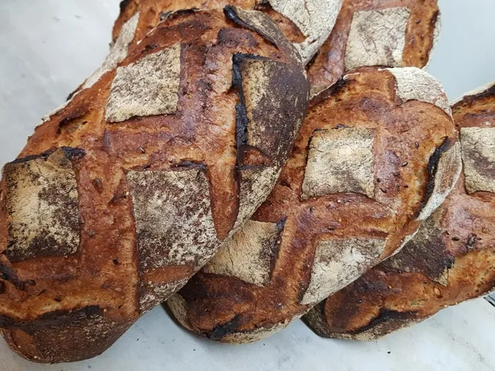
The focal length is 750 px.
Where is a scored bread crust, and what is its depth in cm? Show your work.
Location: (138, 180)
Endpoints: (3, 333), (279, 31)
Apparent size = sqrt((279 - 3)**2 + (333 - 31)**2) = 409 px
Real size ~ 30.0 cm
Distance = focal length * real size / apparent size = 750 * 30.0 / 409 = 55.0 cm
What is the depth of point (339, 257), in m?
0.598
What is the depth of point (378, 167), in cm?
58.7
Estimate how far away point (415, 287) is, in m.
0.648
